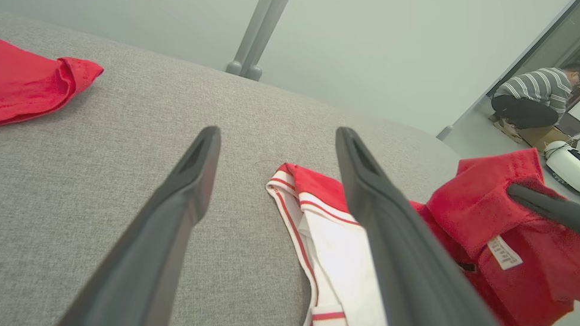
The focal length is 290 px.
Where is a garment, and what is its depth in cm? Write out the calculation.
Location: (526, 113)
Opposite edges: (521, 128), (527, 98)
Apparent size = √((527 − 521)² + (128 − 98)²) = 31 px
Actual size ≈ 28.0 cm
Depth = focal length × actual size / apparent size = 290 × 28.0 / 31 = 261.9 cm
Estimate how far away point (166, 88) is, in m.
0.324
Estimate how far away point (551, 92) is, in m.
2.359
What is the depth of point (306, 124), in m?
0.404
